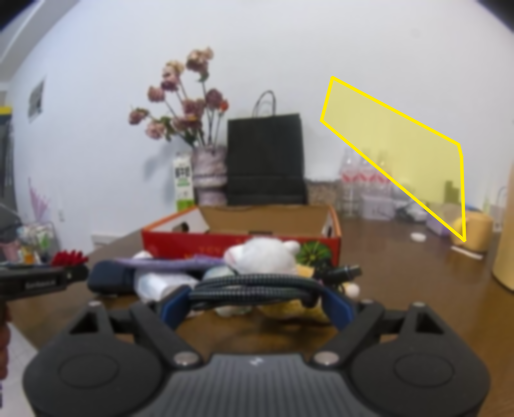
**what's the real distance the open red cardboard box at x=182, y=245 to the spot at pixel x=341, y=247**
31.1 cm

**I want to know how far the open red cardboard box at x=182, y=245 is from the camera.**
37.3 cm

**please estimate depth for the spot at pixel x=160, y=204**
104.4 cm

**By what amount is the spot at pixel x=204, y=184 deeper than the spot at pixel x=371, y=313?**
74.1 cm

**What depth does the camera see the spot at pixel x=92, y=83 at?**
96.4 cm

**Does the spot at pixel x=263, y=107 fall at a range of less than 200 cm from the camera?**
Yes

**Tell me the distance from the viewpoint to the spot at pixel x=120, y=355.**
5.0 cm

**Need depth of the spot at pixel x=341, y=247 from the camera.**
47.2 cm

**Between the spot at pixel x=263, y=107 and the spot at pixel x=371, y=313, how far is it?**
88.2 cm

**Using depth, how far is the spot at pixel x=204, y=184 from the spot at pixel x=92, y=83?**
108.7 cm

